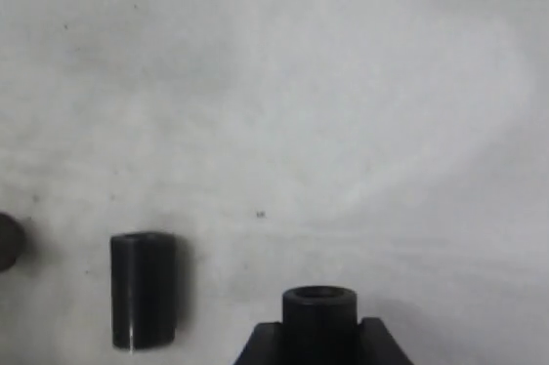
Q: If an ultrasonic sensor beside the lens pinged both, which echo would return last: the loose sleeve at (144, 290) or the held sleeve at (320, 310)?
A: the loose sleeve
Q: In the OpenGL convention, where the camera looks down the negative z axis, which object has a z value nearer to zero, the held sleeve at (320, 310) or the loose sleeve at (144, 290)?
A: the held sleeve
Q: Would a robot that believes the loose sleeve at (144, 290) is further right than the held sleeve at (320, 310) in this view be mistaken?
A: yes
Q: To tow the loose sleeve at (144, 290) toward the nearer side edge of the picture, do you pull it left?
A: yes
